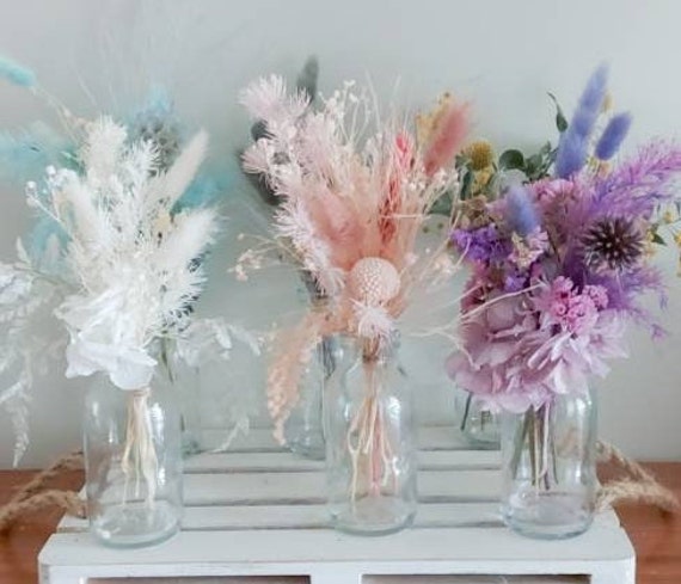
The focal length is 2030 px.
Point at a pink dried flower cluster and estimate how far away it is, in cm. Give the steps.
Location: (348, 208)
Opposite edges: (278, 428), (353, 84)
Apparent size = sqrt((353 - 278)^2 + (428 - 84)^2) = 352 px
Real size: about 19.8 cm
Depth = focal length * real size / apparent size = 2030 * 19.8 / 352 = 114.2 cm
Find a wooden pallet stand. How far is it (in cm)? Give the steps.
Location: (301, 547)
Opposite edges: (48, 542), (621, 528)
Apparent size = sqrt((621 - 48)^2 + (542 - 528)^2) = 573 px
Real size: about 32.5 cm
Depth = focal length * real size / apparent size = 2030 * 32.5 / 573 = 115.1 cm
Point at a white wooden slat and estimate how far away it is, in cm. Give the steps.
Location: (345, 548)
Opposite edges: (40, 558), (632, 553)
Apparent size = sqrt((632 - 40)^2 + (558 - 553)^2) = 592 px
Real size: about 33.2 cm
Depth = focal length * real size / apparent size = 2030 * 33.2 / 592 = 113.8 cm
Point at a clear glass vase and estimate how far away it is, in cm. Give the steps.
Location: (369, 441)
Opposite edges: (364, 340), (374, 534)
Apparent size = sqrt((374 - 364)^2 + (534 - 340)^2) = 194 px
Real size: about 11.3 cm
Depth = focal length * real size / apparent size = 2030 * 11.3 / 194 = 118.2 cm
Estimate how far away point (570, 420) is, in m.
1.174
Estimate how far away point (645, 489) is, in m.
1.226
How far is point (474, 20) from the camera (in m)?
1.286
